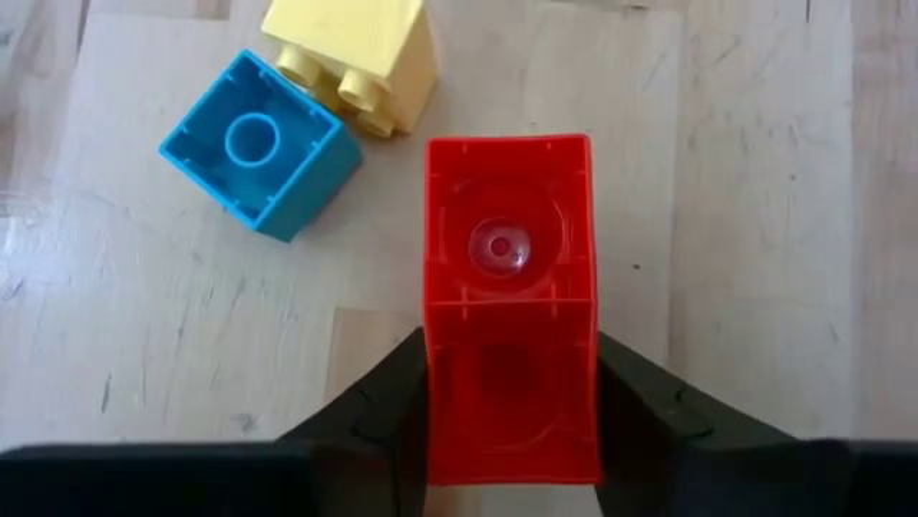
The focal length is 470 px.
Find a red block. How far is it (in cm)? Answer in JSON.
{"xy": [511, 287], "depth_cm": 9.2}
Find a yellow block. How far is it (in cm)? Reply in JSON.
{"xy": [359, 58], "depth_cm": 9.9}
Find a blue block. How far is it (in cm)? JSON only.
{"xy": [258, 144], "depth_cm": 11.2}
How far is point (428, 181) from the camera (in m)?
0.089
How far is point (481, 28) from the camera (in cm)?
13.2
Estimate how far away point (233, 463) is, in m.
0.035
